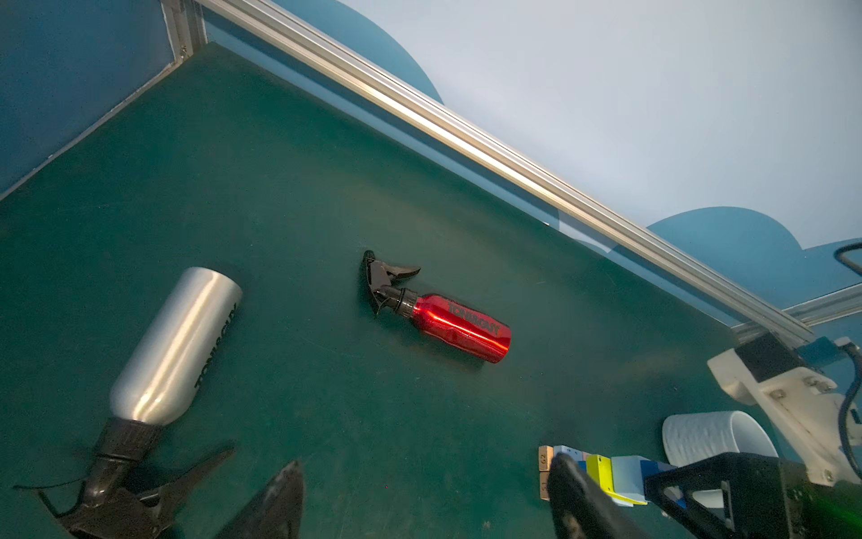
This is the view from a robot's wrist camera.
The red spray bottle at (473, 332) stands 4.6 cm high.
